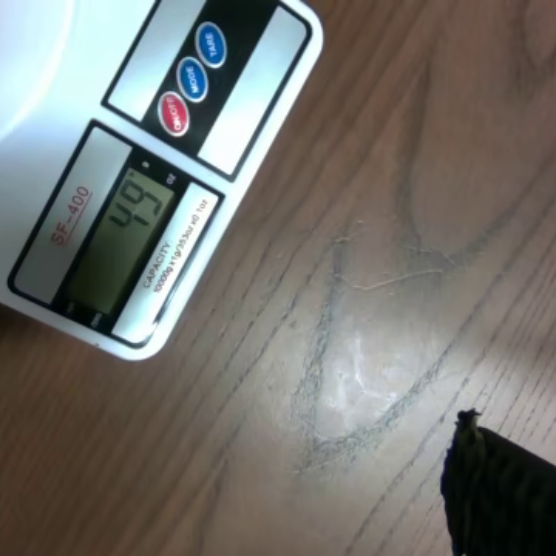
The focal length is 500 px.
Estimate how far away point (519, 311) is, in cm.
22.9
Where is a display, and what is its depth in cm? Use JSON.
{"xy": [136, 213], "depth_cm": 18.5}
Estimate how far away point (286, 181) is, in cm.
21.0
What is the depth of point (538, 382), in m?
0.23
